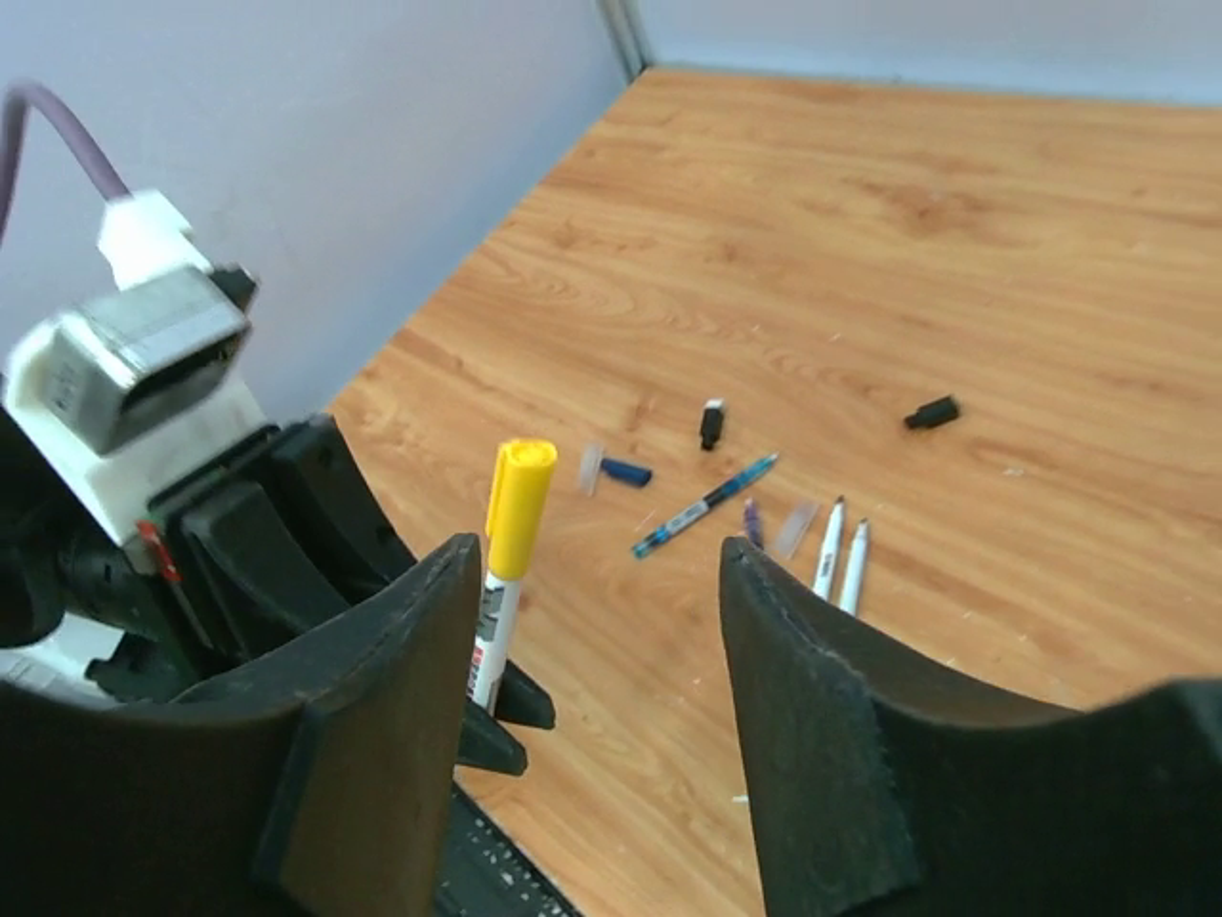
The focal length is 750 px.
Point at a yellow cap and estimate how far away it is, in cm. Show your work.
Position in the image: (524, 459)
Edges: (489, 504), (542, 513)
Apparent size = sqrt((542 - 489)^2 + (513 - 504)^2) = 54 px
Physical size ≈ 1.3 cm
Depth = focal length * physical size / apparent size = 750 * 1.3 / 54 = 18.1 cm
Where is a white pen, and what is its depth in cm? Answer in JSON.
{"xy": [829, 549], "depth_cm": 46.0}
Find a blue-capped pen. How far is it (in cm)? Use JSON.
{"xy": [753, 472], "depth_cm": 51.4}
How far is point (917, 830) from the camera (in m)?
0.059
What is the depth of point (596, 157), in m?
0.825
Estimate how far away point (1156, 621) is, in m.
0.379
